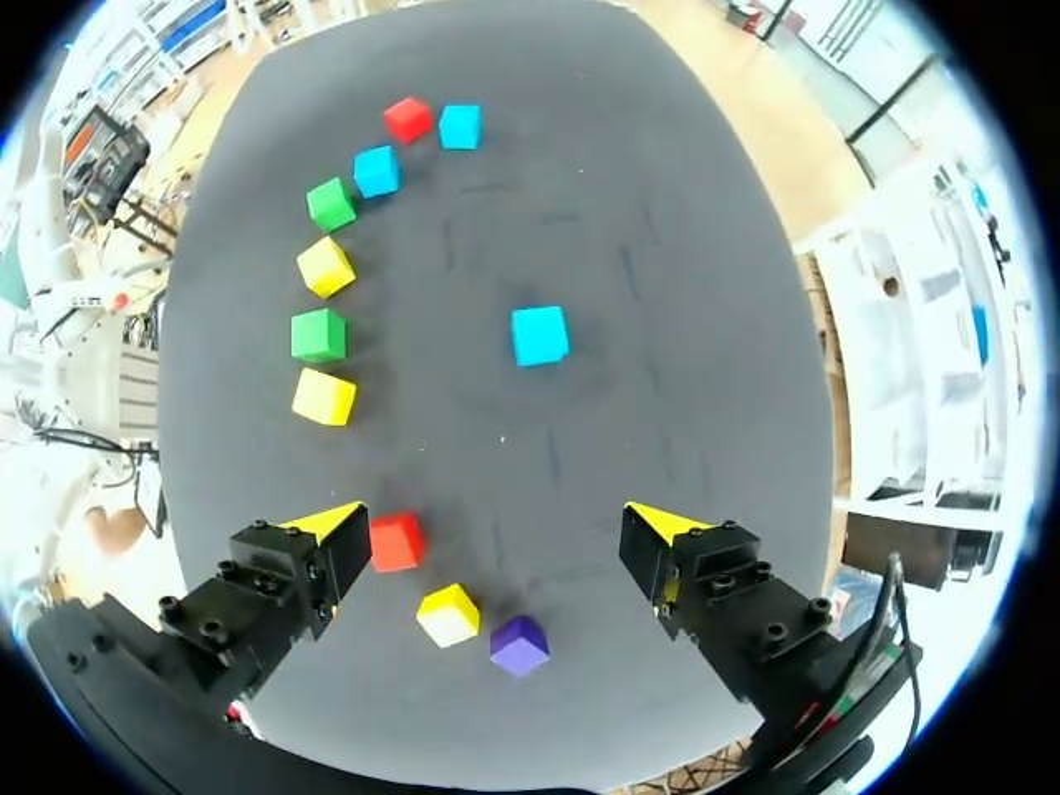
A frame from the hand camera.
If you number the objects in this photo along a horizontal line so that the yellow cube at (325, 265) gets a larger number than the purple cube at (517, 645), do you start counting from the right or left?
(1) left (2) right
Answer:
(2) right
If the photo were flipped upside down, which of the red cube at (409, 120) or the blue cube at (539, 330) would end up nearer the top edge?
(1) the blue cube (2) the red cube
Answer:
(1) the blue cube
Which vertical edge of the frame is the closest one to the yellow cube at (325, 265), right or left?
(1) left (2) right
Answer:
(1) left
